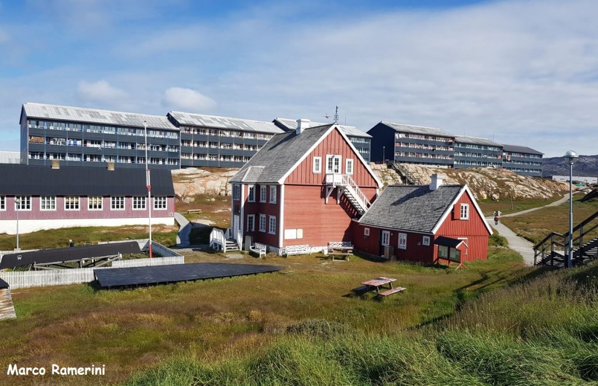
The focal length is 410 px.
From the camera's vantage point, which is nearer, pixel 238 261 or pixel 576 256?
pixel 576 256

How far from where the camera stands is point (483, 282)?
23875mm

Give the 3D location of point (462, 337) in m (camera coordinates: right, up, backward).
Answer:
(3.86, -3.41, -9.59)

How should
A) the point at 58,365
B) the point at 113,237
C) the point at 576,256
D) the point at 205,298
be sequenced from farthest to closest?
the point at 113,237 > the point at 576,256 > the point at 205,298 > the point at 58,365

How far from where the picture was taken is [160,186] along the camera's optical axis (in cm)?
5350

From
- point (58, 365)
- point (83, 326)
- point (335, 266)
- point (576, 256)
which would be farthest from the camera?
point (335, 266)

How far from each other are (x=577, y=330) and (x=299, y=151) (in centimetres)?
3084

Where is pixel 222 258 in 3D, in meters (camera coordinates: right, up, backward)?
(-6.54, -5.57, -34.56)

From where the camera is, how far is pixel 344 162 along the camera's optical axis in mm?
39750

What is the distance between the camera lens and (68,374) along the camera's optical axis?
1145cm

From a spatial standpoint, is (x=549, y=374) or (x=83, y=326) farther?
(x=83, y=326)

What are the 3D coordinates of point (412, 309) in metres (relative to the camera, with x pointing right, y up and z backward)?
(5.24, -5.39, -18.80)

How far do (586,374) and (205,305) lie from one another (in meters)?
15.4

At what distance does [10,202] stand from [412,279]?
149ft

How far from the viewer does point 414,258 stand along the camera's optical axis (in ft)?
107

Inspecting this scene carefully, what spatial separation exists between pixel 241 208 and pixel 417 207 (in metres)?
16.7

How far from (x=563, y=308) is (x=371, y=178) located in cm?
3011

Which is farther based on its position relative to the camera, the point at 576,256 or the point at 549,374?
the point at 576,256

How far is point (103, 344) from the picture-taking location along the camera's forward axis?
14.2 m

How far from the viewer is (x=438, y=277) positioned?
87.5ft

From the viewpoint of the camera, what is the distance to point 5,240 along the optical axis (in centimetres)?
4131

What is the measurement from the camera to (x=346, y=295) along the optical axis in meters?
22.1

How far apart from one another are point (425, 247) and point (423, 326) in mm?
17909
